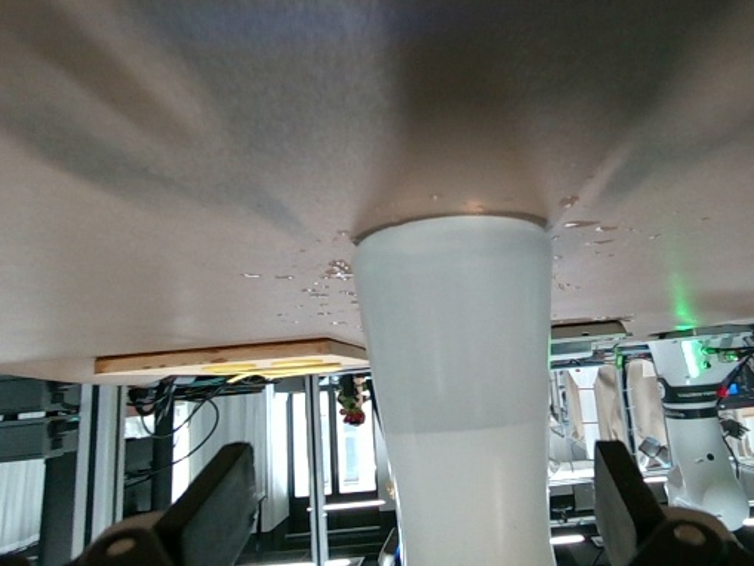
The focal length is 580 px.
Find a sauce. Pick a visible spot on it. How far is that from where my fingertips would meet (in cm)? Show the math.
Where the fingertips would meet: at (426, 448), depth ≈ 16.4 cm
Sauce: at (458, 371), depth ≈ 17.3 cm
Forward = object depth − fingertip depth = 17.3 − 16.4 = 0.9 cm
Right of the fingertips ≈ 0.9 cm
Down from the fingertips ≈ -2.0 cm
Distance = √(forward² + right² + down²) = √(0.9² + 0.9² + (-2.0)²) = 2.4 cm
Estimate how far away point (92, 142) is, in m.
0.11
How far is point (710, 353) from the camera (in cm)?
122.0
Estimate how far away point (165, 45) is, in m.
0.08
